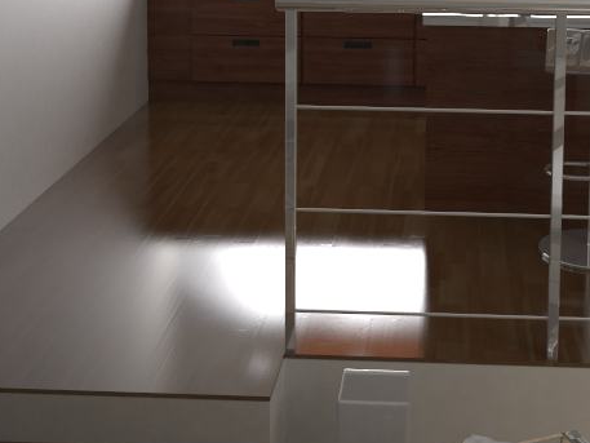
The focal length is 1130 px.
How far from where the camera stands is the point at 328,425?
3.50 metres

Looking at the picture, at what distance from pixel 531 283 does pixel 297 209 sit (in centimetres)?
99

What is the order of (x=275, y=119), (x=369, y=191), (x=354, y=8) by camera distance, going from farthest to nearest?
(x=275, y=119)
(x=369, y=191)
(x=354, y=8)

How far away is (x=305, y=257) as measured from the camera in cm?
415

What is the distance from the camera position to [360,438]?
314 cm

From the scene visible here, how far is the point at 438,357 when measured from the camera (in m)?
3.40

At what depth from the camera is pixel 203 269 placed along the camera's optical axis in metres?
4.06

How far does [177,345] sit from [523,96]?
1.71m

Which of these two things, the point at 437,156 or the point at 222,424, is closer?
the point at 222,424

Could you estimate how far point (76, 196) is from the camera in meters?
4.83

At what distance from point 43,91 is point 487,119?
1.82m

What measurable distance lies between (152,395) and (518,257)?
1.47 m

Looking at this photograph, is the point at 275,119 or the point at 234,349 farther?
the point at 275,119

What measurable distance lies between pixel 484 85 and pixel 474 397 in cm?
142

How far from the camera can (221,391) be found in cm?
325

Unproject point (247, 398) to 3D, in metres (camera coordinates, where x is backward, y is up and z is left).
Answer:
(-3.23, -0.45, 0.12)

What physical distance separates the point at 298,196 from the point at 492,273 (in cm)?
108

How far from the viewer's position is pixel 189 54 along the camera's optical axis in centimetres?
628

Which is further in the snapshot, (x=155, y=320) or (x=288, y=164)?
(x=155, y=320)

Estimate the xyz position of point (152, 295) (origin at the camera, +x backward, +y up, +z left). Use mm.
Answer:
(-3867, -223, 452)

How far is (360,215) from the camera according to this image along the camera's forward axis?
4.55 m

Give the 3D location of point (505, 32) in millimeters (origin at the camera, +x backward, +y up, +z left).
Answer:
(-4316, 711, -812)

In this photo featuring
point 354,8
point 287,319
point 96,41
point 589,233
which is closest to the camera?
point 354,8
